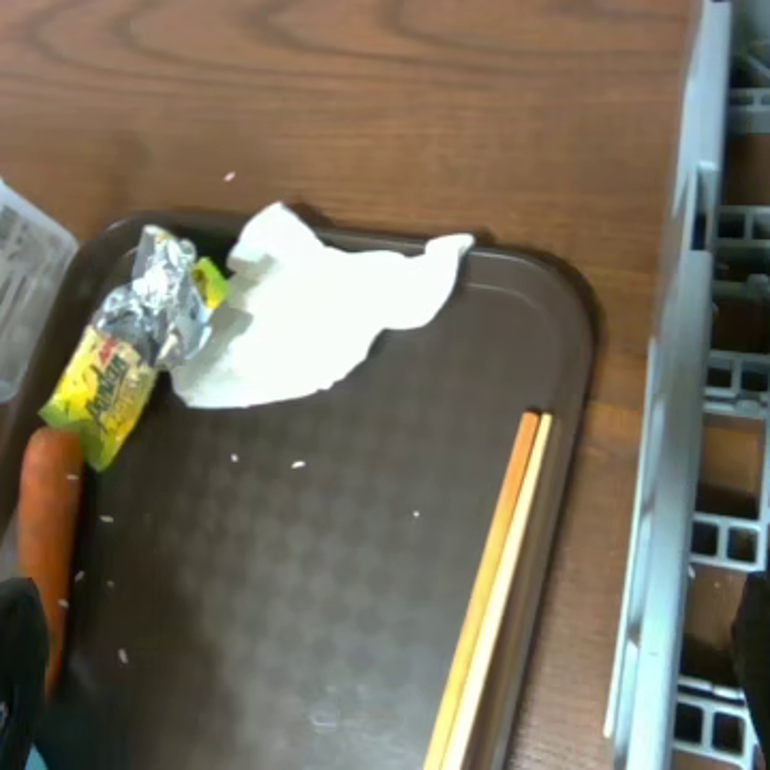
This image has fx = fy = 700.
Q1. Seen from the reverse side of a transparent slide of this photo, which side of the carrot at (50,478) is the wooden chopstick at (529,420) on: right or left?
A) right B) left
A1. B

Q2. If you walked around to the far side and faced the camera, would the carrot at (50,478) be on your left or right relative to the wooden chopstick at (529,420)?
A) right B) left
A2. A

